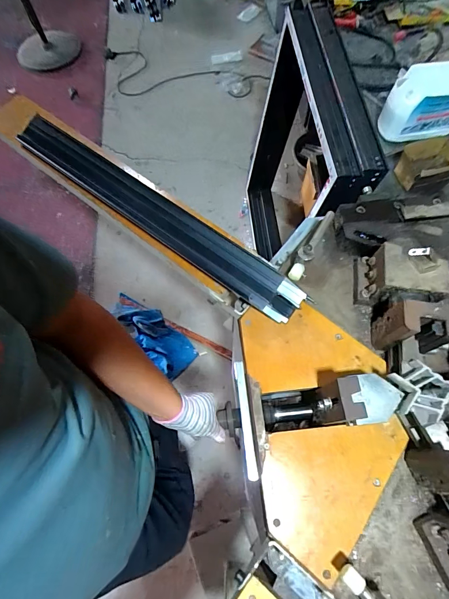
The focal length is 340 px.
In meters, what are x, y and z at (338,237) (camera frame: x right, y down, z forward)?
(0.230, -0.125, 0.680)

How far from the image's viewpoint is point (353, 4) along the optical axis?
48.98 inches

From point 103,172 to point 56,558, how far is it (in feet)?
2.11

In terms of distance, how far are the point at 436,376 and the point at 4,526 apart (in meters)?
0.54

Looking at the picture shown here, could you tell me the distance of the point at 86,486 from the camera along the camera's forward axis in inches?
12.29

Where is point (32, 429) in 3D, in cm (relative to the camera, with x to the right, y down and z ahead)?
(-14.9, 10.1, 26.2)

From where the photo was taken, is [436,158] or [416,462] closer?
[416,462]

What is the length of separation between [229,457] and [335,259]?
104.4cm

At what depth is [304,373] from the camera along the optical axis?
582 millimetres

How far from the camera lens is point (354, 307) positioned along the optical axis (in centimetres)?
64.0

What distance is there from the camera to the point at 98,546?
1.114ft

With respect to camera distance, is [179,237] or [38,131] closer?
[179,237]

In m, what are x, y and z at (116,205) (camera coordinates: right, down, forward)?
(-0.223, -0.193, 0.695)

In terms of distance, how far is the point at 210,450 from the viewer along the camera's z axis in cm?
142.3

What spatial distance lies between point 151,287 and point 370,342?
1.32m

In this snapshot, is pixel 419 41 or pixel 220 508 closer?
pixel 419 41

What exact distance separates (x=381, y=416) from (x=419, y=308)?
169mm

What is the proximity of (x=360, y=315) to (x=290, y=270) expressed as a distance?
0.16 meters

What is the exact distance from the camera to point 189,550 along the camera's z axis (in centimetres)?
123.4

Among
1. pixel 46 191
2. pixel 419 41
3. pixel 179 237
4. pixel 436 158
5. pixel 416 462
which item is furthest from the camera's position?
pixel 46 191

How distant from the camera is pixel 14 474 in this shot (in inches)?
9.41

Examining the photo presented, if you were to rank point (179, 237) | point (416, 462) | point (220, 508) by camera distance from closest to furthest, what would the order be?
point (416, 462) < point (179, 237) < point (220, 508)

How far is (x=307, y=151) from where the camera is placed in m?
2.06
